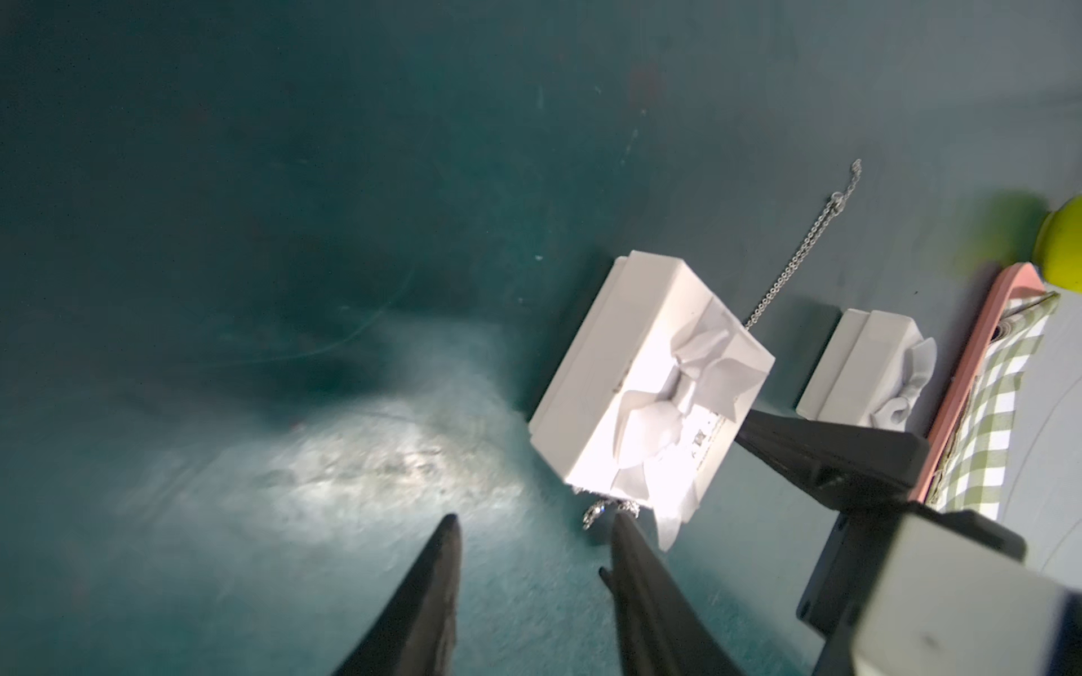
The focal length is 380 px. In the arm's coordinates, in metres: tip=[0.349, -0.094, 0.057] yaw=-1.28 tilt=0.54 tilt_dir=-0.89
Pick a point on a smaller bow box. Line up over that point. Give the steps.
Smaller bow box: pixel (663, 372)
Where the gripper would land: (471, 444)
Error right in the picture ≈ 0.052 m
Error up in the picture ≈ 0.029 m
Picture right, in the arm's axes = (cos(yaw), sin(yaw)) = (cos(-1.28), sin(-1.28)) = (0.287, -0.958)
Picture up, in the arm's axes = (-sin(yaw), cos(yaw)) = (0.958, 0.287)
Move = error right × picture right + error up × picture up = 0.052 × (0.287, -0.958) + 0.029 × (0.958, 0.287) = (0.043, -0.041) m
Goal = tip + move = (0.349, -0.094) + (0.043, -0.041) = (0.392, -0.135) m
Length of the move = √(0.043² + (-0.041)²) = 0.059 m
Already lined up (within 0.02 m)? 0.059 ≥ 0.02, so no
